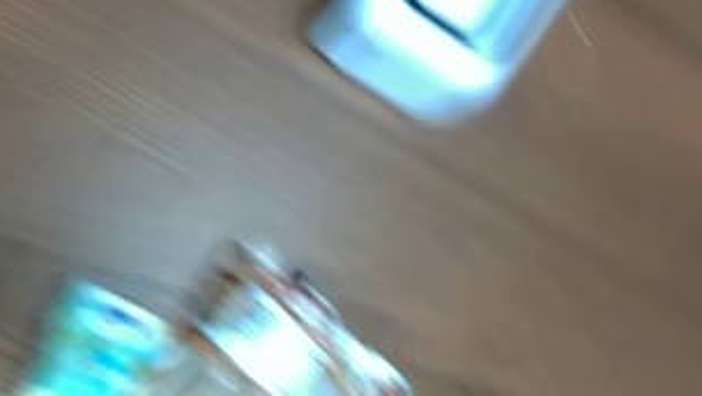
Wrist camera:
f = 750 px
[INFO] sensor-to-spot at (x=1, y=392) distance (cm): 37.4
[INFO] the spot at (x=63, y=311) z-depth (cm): 39.0
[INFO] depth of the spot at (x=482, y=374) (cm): 50.2
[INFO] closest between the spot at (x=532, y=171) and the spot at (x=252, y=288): spot at (x=252, y=288)
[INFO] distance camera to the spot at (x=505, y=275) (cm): 51.3
